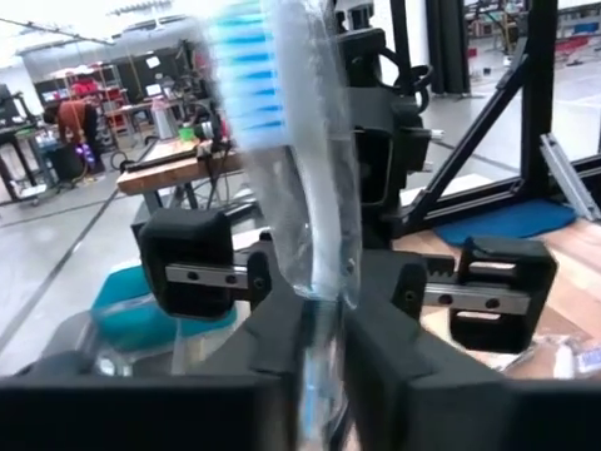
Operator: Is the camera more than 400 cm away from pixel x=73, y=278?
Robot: Nope
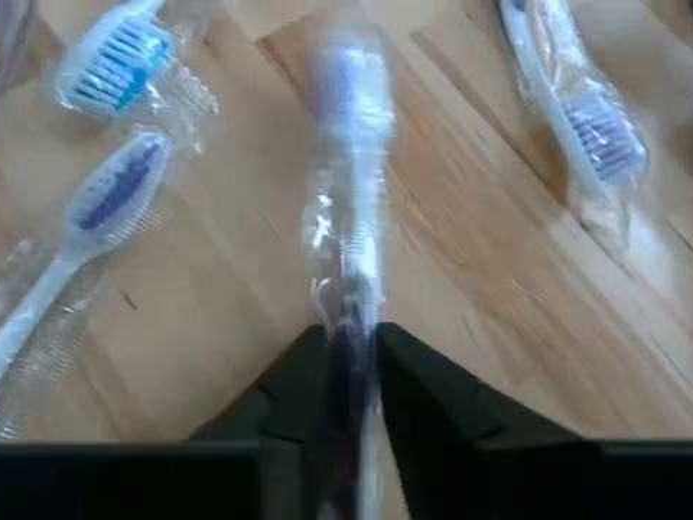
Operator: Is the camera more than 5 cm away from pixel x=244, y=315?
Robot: Yep
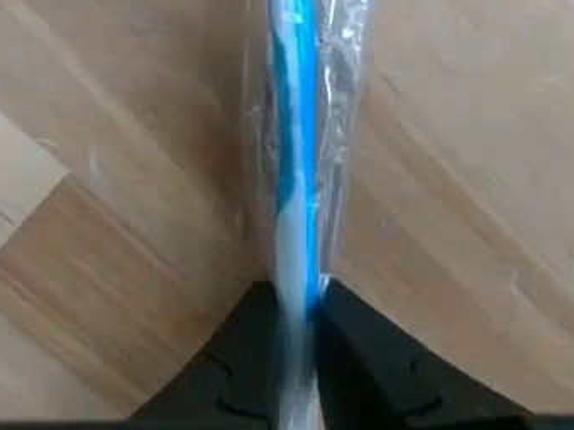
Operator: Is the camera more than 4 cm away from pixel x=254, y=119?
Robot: Yep
